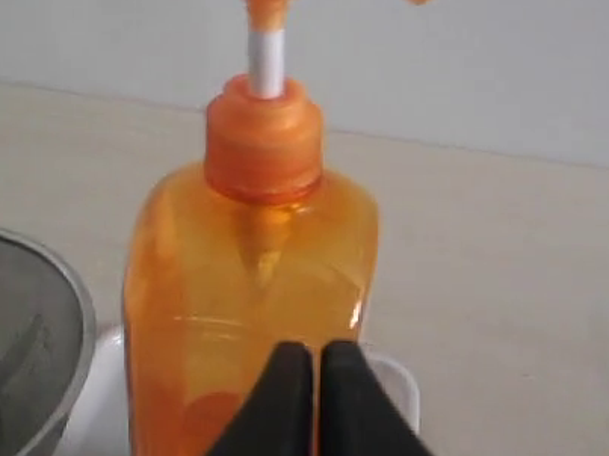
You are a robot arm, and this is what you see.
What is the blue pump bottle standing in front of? The pump bottle is orange, not blue, and it stands in front of a pale, plain background.
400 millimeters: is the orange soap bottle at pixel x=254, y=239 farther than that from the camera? No.
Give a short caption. Pump bottle beside a rounded grey object
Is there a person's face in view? No, no face is visible.
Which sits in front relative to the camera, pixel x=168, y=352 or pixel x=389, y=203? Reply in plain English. That's pixel x=168, y=352.
